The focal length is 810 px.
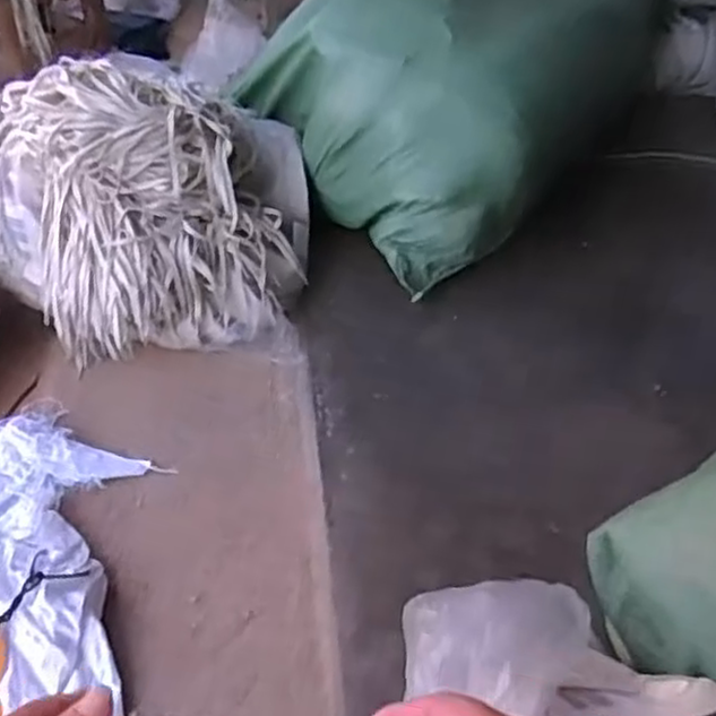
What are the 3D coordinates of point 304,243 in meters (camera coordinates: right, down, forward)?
(-0.091, -0.193, 1.374)

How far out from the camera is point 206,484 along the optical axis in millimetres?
1097

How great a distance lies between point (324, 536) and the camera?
3.359 ft

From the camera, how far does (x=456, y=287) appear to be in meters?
1.360

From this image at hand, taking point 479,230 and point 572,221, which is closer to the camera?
point 479,230

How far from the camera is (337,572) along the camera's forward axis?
98.1cm

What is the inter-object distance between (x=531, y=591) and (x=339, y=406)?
18.01 inches

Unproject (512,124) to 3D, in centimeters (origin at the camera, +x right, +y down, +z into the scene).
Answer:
(22.8, -34.4, 121.5)

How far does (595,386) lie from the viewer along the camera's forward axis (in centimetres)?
124.4

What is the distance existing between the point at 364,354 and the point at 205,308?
254 millimetres

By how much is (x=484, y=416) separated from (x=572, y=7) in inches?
29.20

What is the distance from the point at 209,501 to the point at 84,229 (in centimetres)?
44.8

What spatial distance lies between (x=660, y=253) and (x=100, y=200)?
3.052 ft

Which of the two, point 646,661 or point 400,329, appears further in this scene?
point 400,329

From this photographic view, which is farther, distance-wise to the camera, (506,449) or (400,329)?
(400,329)

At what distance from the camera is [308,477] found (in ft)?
3.606

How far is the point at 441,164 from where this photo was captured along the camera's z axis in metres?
1.246

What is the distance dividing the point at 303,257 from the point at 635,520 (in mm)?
731

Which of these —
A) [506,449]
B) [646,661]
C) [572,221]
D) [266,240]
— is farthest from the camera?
[572,221]

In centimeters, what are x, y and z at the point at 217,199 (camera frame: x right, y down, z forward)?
(-21.8, -24.5, 125.5)

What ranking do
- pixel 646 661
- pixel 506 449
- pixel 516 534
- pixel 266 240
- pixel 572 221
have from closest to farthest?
1. pixel 646 661
2. pixel 516 534
3. pixel 506 449
4. pixel 266 240
5. pixel 572 221

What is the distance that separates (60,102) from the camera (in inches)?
48.99

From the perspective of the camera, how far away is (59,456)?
42.80 inches
